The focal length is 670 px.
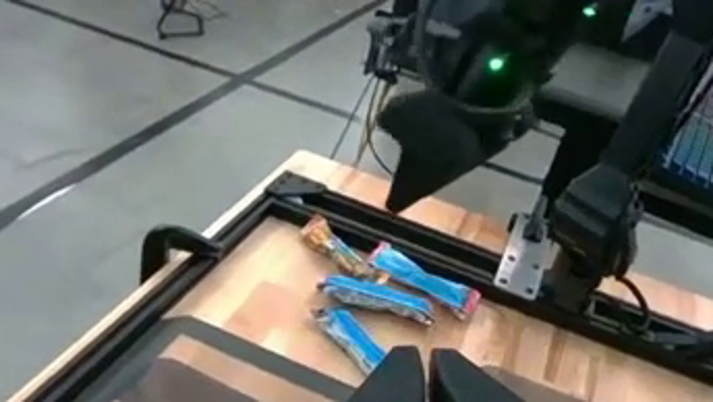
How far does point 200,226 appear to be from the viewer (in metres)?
2.235

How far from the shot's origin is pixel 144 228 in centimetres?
216.8

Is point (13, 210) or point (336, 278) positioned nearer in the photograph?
point (336, 278)

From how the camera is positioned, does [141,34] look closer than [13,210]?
No

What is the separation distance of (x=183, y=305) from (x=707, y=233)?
73.6 centimetres

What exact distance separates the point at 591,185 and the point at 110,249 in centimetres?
169.2

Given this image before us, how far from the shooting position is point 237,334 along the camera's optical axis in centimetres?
63.5

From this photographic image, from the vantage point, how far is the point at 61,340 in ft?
5.533

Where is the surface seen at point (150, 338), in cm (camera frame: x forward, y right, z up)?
(60.8, -18.9, -12.7)

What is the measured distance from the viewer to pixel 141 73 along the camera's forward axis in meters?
3.174

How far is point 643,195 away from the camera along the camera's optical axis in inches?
37.65

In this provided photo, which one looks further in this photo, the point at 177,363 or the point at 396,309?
the point at 396,309

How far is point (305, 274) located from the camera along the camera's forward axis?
0.734 meters

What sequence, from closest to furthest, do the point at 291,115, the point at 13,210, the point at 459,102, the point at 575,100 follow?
the point at 459,102 → the point at 575,100 → the point at 13,210 → the point at 291,115

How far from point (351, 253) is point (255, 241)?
11.0 cm

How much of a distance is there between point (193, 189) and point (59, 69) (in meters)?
1.114

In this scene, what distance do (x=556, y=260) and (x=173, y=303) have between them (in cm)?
41.8

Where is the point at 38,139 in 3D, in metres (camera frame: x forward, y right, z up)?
(2.515, -1.178, 0.222)

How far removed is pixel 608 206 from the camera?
2.167 ft

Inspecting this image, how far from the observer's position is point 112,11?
12.368ft

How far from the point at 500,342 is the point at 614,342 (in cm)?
13.3

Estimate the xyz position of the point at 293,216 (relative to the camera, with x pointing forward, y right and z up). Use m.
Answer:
(0.814, -0.076, -0.020)

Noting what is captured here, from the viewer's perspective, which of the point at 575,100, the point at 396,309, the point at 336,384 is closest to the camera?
the point at 336,384
